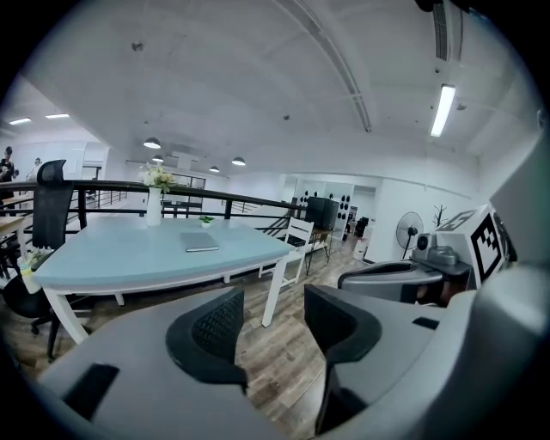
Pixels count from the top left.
The vector from the surface at (320, 324) to the notebook at pixel (199, 247) has a length of 0.58 meters.
From the camera's viewpoint, the farther of the surface at (333, 112) and the notebook at pixel (199, 247) is the surface at (333, 112).
Measured from the camera, the closer of the surface at (320, 324) and the surface at (169, 239) is the surface at (320, 324).
For the surface at (186, 160) versus the surface at (257, 316), closer to the camera is the surface at (257, 316).
Between the surface at (217, 144) and the surface at (301, 137), the object deeper in the scene is the surface at (217, 144).
The Euclidean distance from the surface at (333, 112) to the surface at (301, 137) measures 1.59 meters.
Going straight from the surface at (257, 316) to the surface at (217, 144) covers 6.08 meters.
Straight-line distance, the surface at (169, 239) to the surface at (186, 160): 6.69 meters.
